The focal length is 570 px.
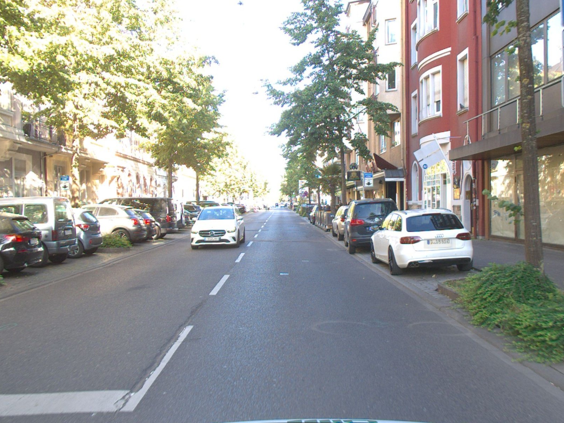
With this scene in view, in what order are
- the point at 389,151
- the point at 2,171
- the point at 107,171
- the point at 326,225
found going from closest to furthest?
the point at 2,171 → the point at 326,225 → the point at 389,151 → the point at 107,171

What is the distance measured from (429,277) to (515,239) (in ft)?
23.7

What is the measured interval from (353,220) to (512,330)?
39.2ft

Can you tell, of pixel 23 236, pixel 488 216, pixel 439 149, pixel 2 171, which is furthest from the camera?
pixel 2 171

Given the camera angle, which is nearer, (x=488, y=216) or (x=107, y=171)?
(x=488, y=216)

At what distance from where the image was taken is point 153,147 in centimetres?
4286

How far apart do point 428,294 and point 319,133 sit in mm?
21215

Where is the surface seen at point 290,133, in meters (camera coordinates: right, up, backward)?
(0.49, 4.25, -32.61)

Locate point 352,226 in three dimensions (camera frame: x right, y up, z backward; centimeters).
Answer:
(231, -47, -1858)

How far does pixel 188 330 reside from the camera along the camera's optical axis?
281 inches

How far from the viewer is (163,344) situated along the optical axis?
21.4ft

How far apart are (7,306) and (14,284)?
9.34ft

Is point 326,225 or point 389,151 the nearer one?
point 326,225

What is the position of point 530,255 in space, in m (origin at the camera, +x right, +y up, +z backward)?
(3.49, -0.59, -7.88)

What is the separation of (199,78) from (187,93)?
828mm

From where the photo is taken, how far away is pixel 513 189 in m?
18.2

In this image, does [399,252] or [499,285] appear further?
[399,252]

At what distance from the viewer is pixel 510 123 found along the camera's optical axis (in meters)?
17.9

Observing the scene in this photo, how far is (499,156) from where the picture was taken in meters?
19.3

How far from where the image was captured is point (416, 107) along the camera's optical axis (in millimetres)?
30346

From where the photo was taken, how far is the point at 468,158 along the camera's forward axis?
2264 cm

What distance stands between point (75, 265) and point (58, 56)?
671 cm

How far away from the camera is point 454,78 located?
23.8 metres
